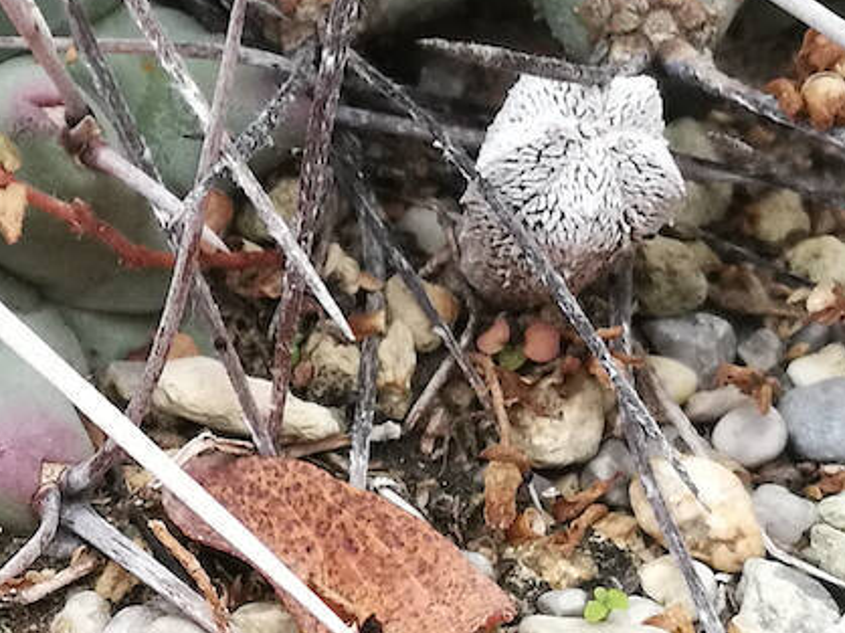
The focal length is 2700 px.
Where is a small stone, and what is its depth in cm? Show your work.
Location: (219, 399)
Edge pixels: (112, 371), (342, 429)
Apparent size = √((342 − 112)² + (429 − 371)²) = 237 px
Real size ≈ 2.1 cm
Depth = focal length × real size / apparent size = 2700 × 2.1 / 237 = 23.9 cm
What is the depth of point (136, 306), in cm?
25.0
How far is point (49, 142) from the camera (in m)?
0.238
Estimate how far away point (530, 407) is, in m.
0.244
